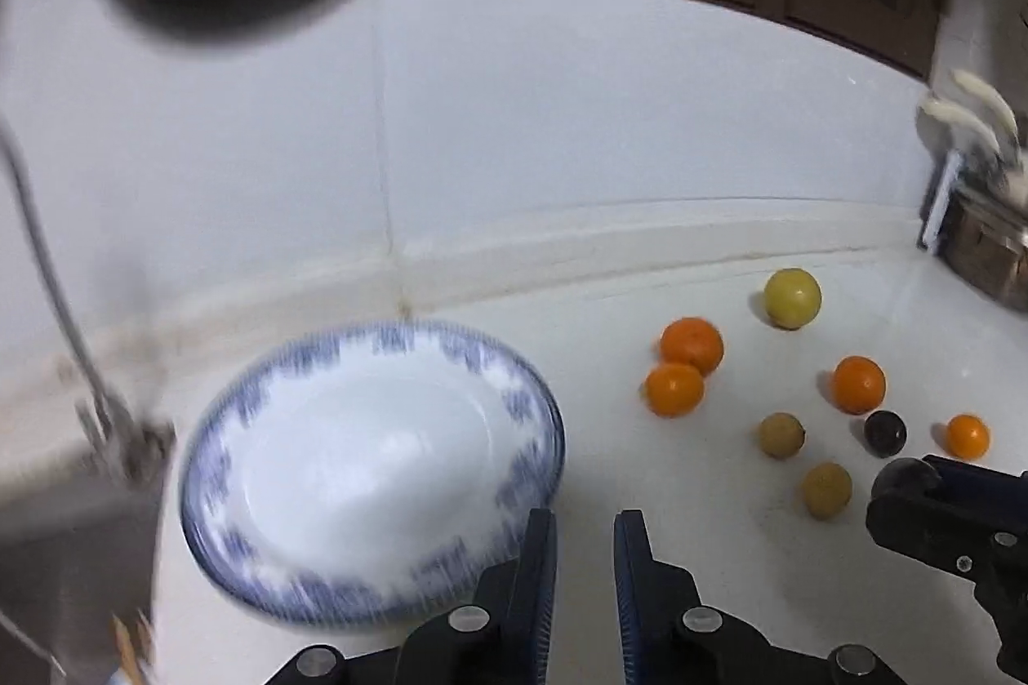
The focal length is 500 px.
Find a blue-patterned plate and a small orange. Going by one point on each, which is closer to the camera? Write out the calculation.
Blue-patterned plate: pixel (375, 463), depth ≈ 24.8 cm
Small orange: pixel (692, 341), depth ≈ 30.8 cm
Comparison: 24.8 < 30.8
Answer: blue-patterned plate
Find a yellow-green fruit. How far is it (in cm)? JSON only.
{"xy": [792, 293], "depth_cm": 36.3}
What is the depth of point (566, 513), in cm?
24.0
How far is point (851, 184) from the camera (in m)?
0.505
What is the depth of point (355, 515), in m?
0.222
